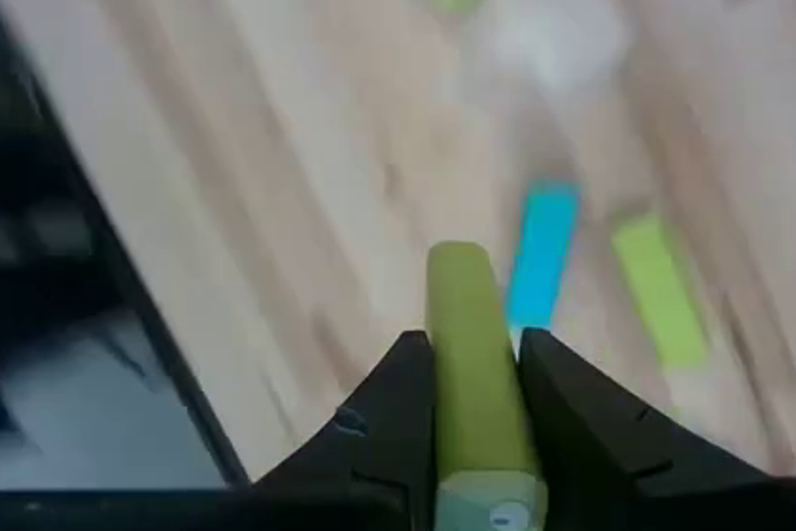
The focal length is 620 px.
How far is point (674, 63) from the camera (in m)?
0.276
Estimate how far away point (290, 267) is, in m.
0.361
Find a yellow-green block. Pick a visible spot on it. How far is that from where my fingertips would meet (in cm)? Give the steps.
Where the fingertips would meet: pixel (484, 364), depth: about 10.9 cm
Yellow-green block: pixel (653, 273), depth: about 29.0 cm
Ahead = object depth - fingertip depth = 29.0 - 10.9 = 18.1 cm
Right of the fingertips: about 9.7 cm
Down from the fingertips: about -1.2 cm
Total distance = sqrt(ahead^2 + right^2 + down^2) = sqrt(18.1^2 + 9.7^2 + (-1.2)^2) = 20.6 cm
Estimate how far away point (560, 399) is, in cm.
7.9
